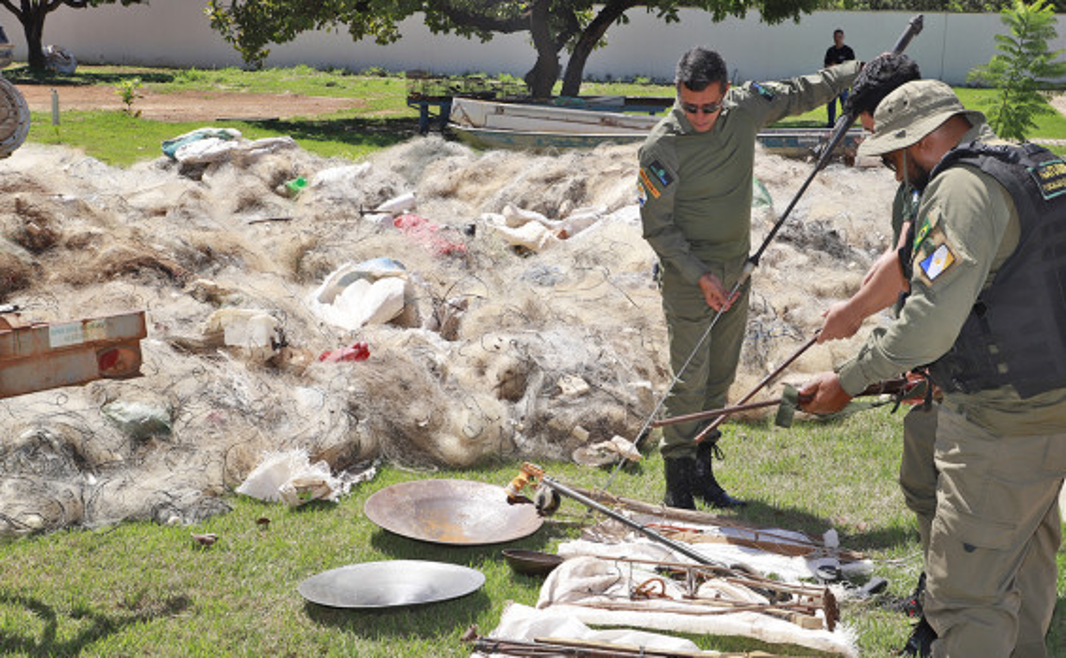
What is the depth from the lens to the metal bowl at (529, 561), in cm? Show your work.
Edges: (502, 553), (563, 561)
True size across the line of sight ≈ 26.1 cm
Size in the image = √((563 - 502)² + (561 - 553)²) = 62 px
Focal length ≈ 1080 px
Depth = focal length · true size / size in the image = 1080 · 26.1 / 62 = 454.6 cm
